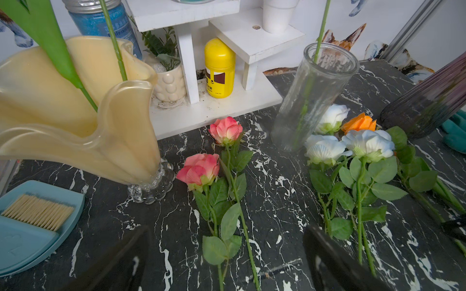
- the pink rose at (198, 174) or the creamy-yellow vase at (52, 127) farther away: The pink rose
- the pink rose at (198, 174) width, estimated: 64 mm
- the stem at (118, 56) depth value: 171 mm
